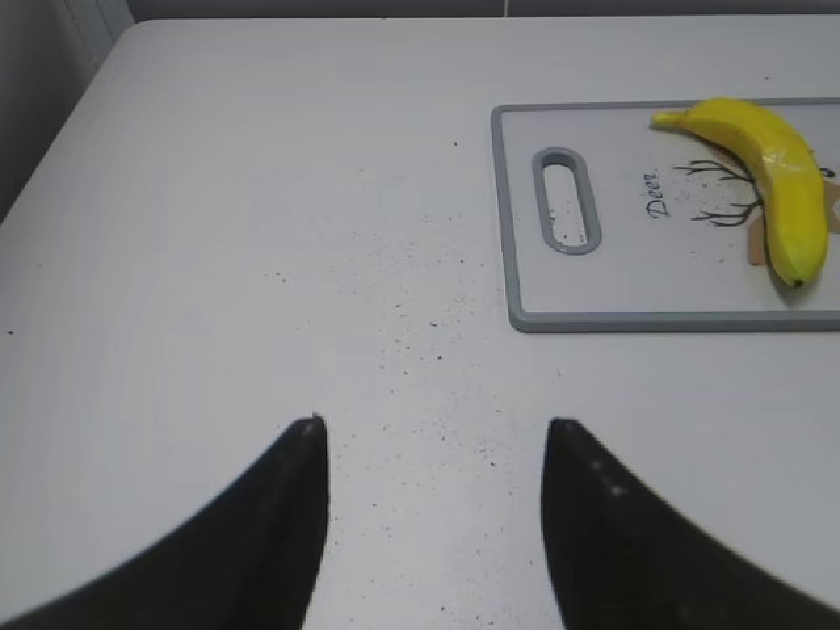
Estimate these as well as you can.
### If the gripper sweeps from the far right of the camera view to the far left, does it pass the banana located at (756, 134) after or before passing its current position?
before

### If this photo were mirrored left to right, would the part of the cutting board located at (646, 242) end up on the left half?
yes

